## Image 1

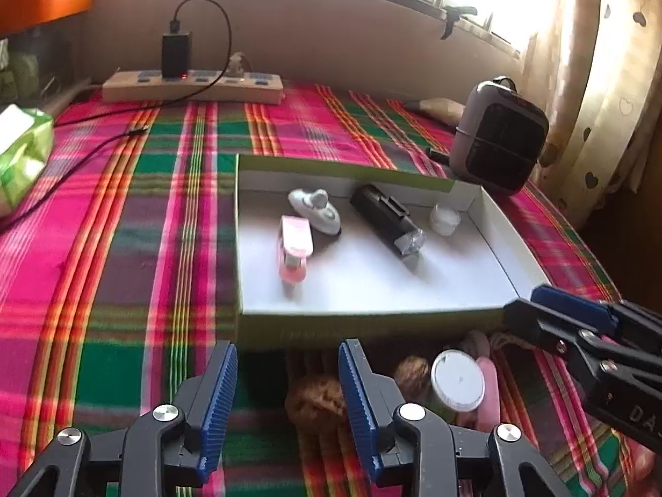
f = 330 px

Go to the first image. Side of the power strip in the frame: left.
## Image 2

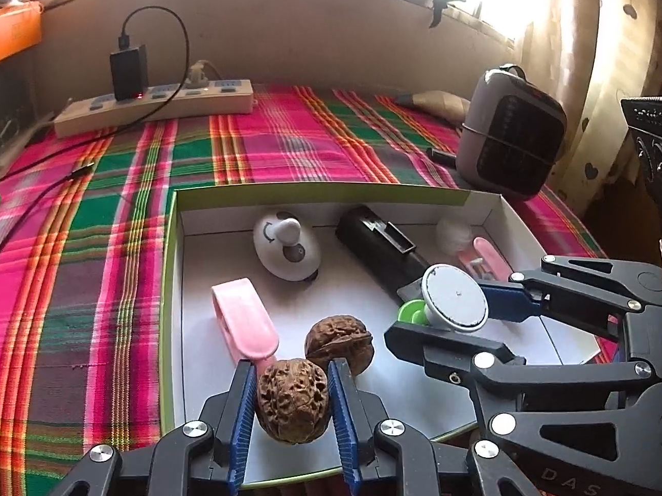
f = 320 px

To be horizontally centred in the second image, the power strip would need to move right.
